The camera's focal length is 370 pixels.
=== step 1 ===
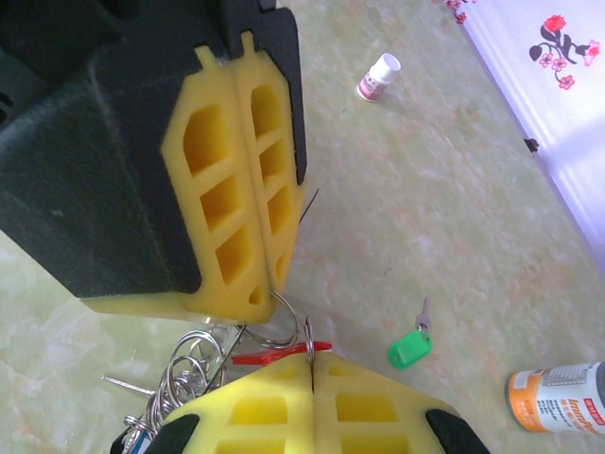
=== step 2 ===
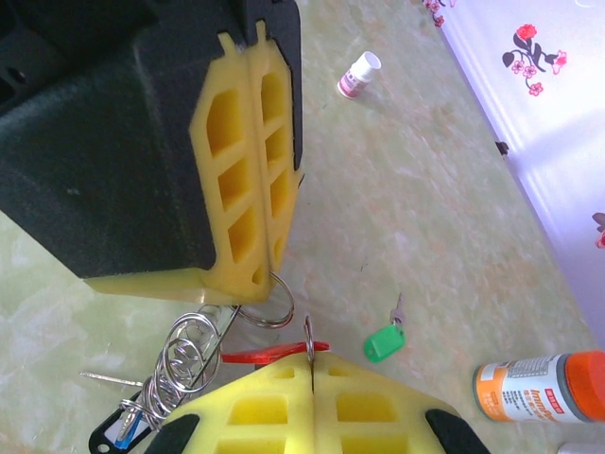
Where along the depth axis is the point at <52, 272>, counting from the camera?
22.4 cm

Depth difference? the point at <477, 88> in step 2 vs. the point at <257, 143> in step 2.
57.6 cm

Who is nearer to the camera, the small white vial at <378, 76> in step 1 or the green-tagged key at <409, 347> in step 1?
the green-tagged key

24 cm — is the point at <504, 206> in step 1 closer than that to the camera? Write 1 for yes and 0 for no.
0

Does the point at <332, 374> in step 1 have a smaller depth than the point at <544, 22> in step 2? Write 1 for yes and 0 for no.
1

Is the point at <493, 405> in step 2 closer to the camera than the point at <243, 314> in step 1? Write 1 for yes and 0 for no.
0

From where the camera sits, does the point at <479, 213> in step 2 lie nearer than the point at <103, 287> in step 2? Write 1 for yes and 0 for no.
0

